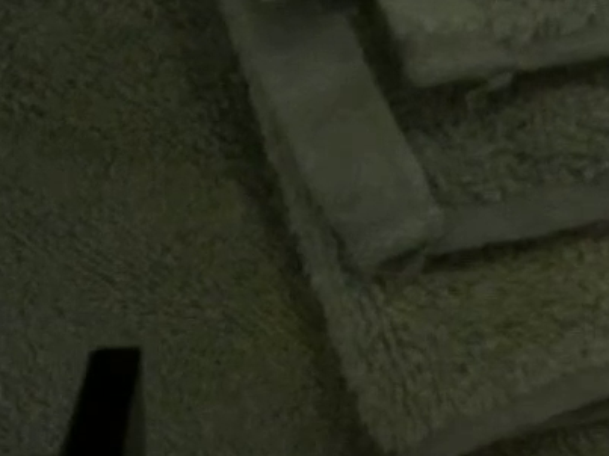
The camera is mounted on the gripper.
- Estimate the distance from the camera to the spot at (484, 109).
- About 19.2 cm
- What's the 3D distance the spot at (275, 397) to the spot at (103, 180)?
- About 5.1 cm
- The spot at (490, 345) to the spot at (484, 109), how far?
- About 4.1 cm
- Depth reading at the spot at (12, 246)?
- About 20.0 cm
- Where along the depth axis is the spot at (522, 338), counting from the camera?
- About 19.5 cm
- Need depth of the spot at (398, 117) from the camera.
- About 19.2 cm
